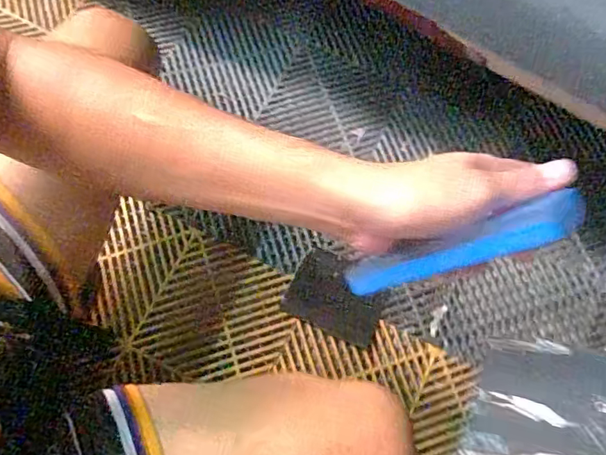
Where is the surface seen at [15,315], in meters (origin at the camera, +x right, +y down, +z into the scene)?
(-0.256, 0.078, 0.452)

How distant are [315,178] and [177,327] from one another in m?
0.500

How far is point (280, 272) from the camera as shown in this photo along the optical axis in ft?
2.511

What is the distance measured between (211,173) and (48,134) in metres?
0.105

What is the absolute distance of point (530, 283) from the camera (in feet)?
2.508

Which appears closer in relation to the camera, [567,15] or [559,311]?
[567,15]

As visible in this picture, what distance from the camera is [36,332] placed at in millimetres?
457

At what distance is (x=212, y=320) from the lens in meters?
0.743

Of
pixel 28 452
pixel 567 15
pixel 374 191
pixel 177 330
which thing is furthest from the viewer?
pixel 177 330

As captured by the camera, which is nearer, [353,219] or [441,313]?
[353,219]

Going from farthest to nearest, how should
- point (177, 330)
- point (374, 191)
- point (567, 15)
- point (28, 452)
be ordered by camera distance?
1. point (177, 330)
2. point (567, 15)
3. point (28, 452)
4. point (374, 191)

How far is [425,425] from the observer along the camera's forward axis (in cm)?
68.9

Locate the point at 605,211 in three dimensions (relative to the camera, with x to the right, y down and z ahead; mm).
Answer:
(431, -23, 727)

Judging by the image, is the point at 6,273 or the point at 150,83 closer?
the point at 150,83

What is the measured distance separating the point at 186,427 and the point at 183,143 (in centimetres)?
23.7

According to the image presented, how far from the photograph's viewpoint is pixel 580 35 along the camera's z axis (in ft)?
1.467

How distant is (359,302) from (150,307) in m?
0.306

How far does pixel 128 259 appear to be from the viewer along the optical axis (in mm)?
767

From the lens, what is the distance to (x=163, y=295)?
2.461 ft

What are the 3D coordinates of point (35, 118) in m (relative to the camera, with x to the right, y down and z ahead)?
(-0.166, -0.068, 0.316)

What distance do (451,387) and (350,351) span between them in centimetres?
14.8

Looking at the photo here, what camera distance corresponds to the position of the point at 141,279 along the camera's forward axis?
76.1cm

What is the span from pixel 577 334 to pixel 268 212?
2.078ft
